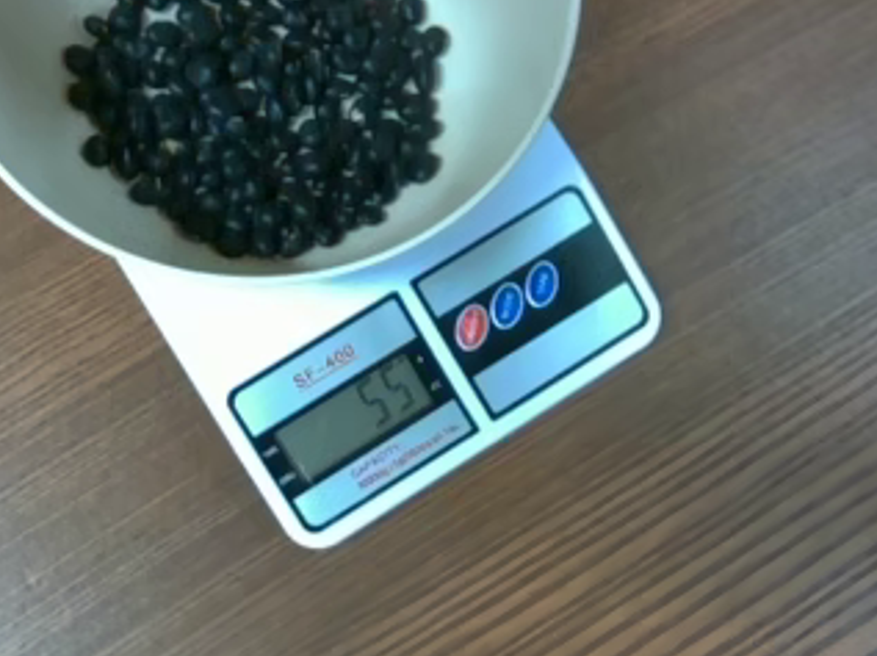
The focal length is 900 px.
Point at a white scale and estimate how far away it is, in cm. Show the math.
Pixel: (372, 372)
Edges: (214, 414), (593, 186)
Apparent size = sqrt((593 - 214)^2 + (414 - 186)^2) = 442 px
Physical size ≈ 15.2 cm
Depth = focal length * physical size / apparent size = 900 * 15.2 / 442 = 31.0 cm
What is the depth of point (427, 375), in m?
0.31
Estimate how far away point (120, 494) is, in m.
0.32
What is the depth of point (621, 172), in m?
0.34
